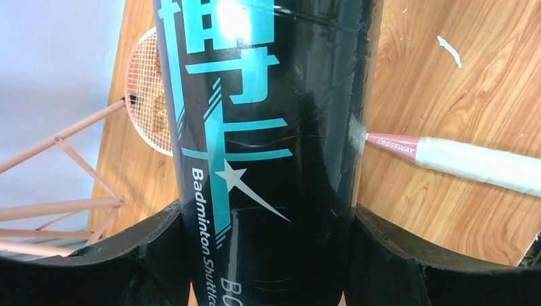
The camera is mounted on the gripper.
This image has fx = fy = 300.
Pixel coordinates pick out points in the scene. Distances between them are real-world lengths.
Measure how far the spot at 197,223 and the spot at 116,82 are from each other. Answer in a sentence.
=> The actual distance between the spot at 197,223 and the spot at 116,82 is close to 62.2 cm.
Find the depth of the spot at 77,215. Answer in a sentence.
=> From the viewpoint of this photo, the spot at 77,215 is 71.4 cm away.
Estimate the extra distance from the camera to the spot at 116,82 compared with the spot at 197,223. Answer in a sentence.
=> The extra depth of the spot at 116,82 over the spot at 197,223 is 52.1 cm.
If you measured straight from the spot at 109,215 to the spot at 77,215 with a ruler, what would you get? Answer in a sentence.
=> Measured in 3D, the distance from the spot at 109,215 to the spot at 77,215 is 19.1 cm.
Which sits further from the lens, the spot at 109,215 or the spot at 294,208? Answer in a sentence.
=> Of the pair the spot at 294,208 and the spot at 109,215, the one farther out is the spot at 109,215.
